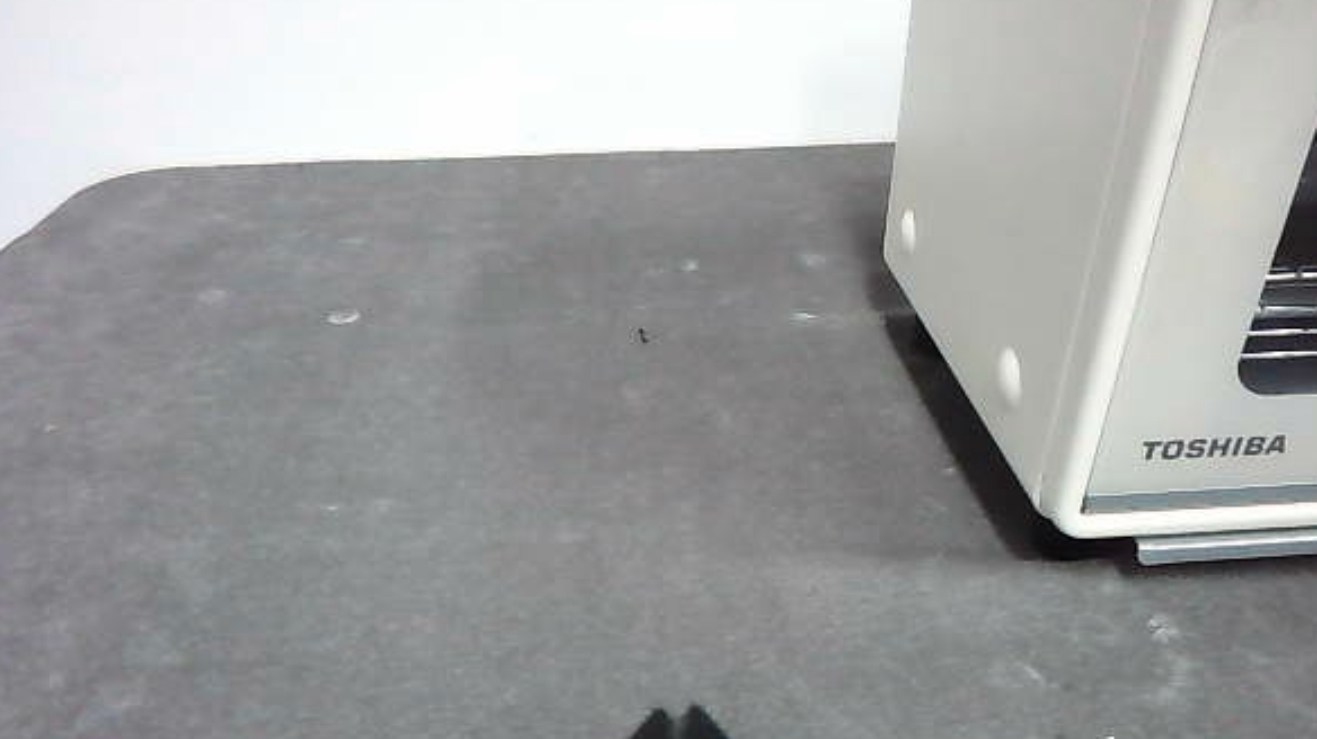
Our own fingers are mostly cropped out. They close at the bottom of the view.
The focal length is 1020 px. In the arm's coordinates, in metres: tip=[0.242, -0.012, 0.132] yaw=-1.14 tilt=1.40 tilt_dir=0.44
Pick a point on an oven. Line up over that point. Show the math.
Oven: at (1137, 242)
Spot straight below the gripper: below the picture
Offset right in the picture ≈ 0.112 m
Offset up in the picture ≈ 0.158 m
Picture right, in the arm's axes = (cos(yaw), sin(yaw)) = (cos(-1.14), sin(-1.14)) = (0.418, -0.909)
Picture up, in the arm's axes = (-sin(yaw), cos(yaw)) = (0.909, 0.418)
Move = offset right × picture right + offset up × picture up = 0.112 × (0.418, -0.909) + 0.158 × (0.909, 0.418) = (0.190, -0.036) m
Target = tip + move = (0.242, -0.012) + (0.190, -0.036) = (0.432, -0.048) m
Distance to move = √(0.190² + (-0.036)²) = 0.193 m
Lined up before the move (within 0.02 m)? 0.193 ≥ 0.02, so no
